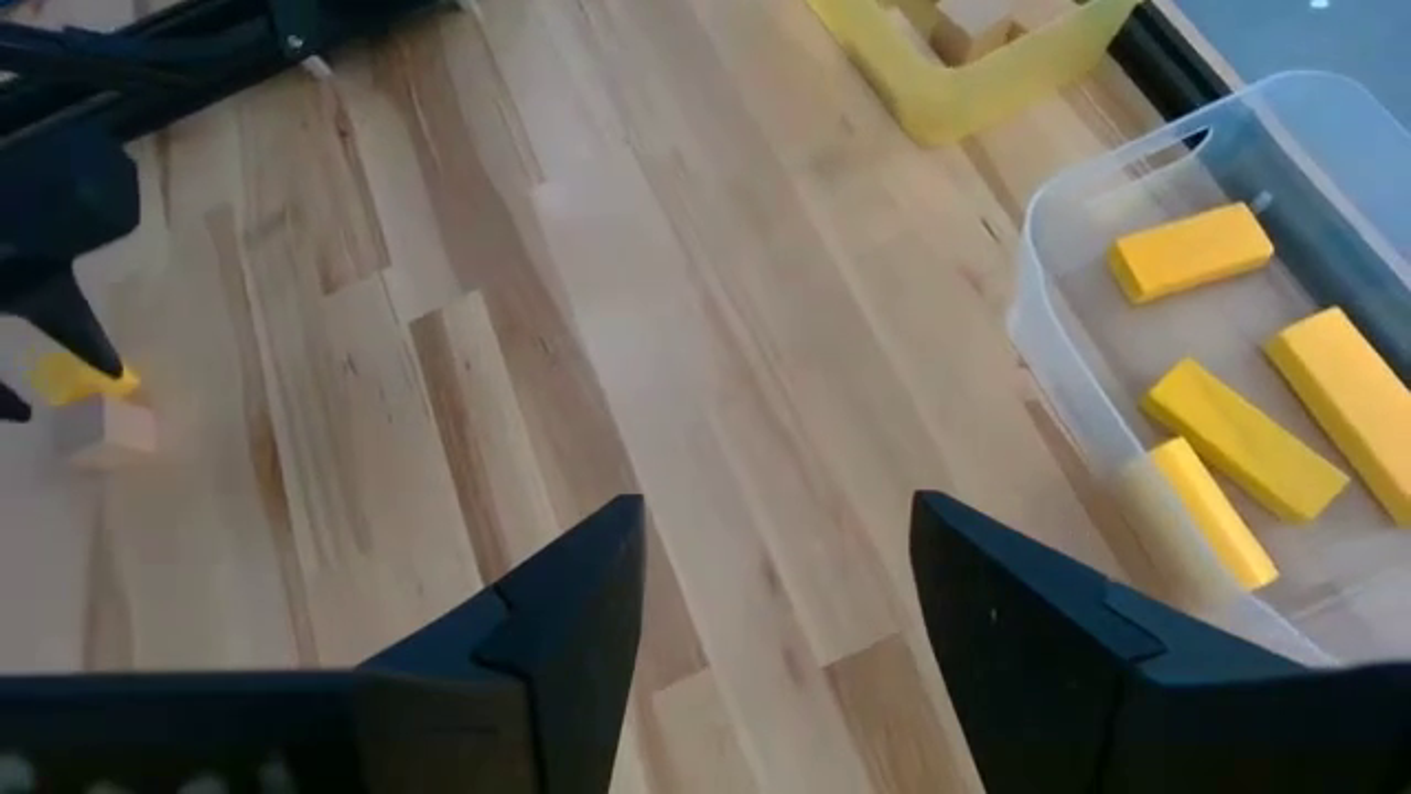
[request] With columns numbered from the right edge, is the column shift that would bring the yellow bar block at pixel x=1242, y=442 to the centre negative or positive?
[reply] positive
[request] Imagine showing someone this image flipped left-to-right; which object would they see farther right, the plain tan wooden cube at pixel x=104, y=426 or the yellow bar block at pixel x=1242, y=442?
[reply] the plain tan wooden cube
